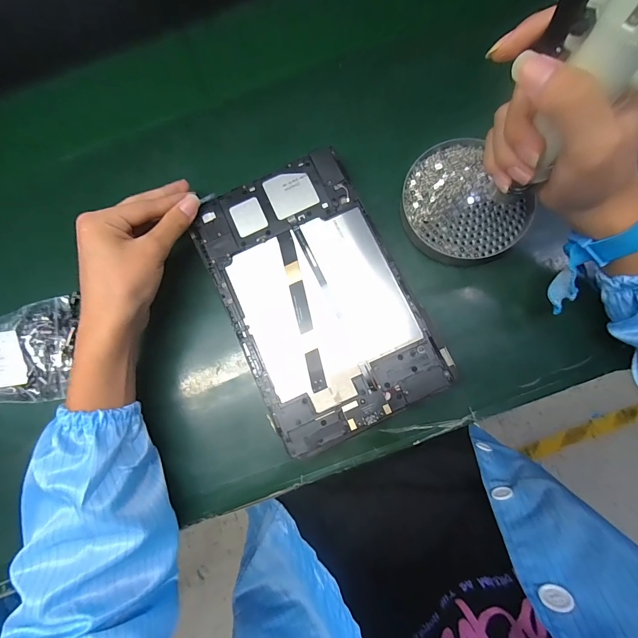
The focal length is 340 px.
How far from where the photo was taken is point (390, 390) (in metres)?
0.281

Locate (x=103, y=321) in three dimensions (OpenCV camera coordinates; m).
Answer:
(-0.160, 0.002, 0.254)

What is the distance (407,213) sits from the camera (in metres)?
0.318

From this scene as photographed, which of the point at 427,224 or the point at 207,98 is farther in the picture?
the point at 207,98

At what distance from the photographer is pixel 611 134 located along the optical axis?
0.555ft

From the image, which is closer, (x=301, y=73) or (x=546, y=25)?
(x=546, y=25)

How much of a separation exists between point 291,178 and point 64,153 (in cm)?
26.1

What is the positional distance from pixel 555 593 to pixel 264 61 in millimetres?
556

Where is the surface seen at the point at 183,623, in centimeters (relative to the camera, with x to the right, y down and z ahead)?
(-38.0, 85.7, 96.5)

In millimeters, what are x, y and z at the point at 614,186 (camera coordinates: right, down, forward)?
(171, -76, 198)

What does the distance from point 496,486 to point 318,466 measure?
19.6 cm

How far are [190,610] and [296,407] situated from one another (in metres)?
1.075

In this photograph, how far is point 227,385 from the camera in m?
0.319

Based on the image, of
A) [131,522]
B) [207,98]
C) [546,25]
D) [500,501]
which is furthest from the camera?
[207,98]

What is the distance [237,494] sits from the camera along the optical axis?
0.308m

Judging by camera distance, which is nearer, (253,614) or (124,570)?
(124,570)

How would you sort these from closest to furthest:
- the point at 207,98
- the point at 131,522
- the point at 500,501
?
1. the point at 131,522
2. the point at 500,501
3. the point at 207,98

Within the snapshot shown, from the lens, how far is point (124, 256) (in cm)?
26.1

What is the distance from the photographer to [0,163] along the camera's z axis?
1.246 ft

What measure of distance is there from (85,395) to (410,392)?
247mm

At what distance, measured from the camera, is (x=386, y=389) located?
11.07 inches

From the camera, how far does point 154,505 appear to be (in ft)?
0.883

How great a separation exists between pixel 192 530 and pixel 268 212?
1.056 meters
